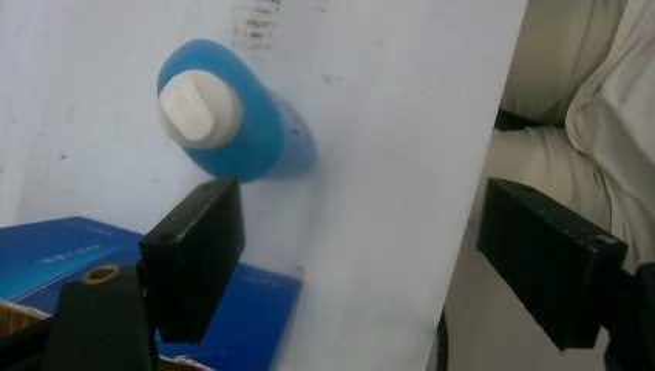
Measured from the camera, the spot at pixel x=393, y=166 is 322 mm away.
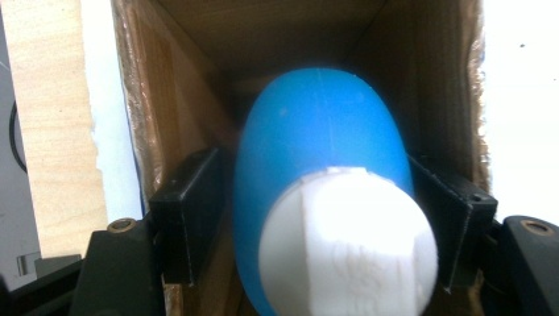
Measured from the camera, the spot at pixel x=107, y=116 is 253 mm away.
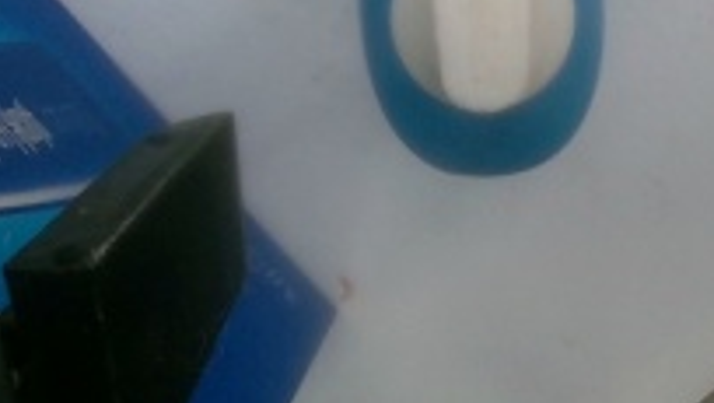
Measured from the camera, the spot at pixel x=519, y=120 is 142 mm away.
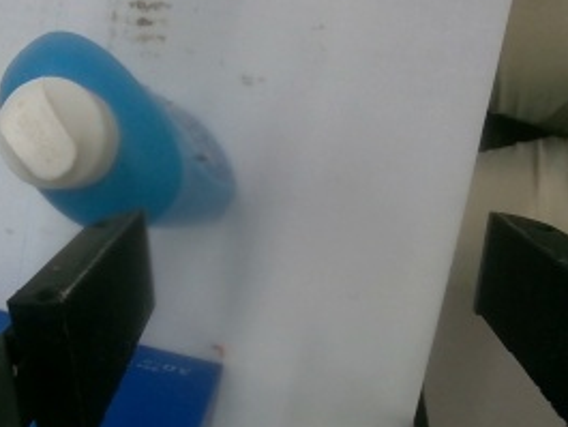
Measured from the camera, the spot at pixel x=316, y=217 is 322 mm away.
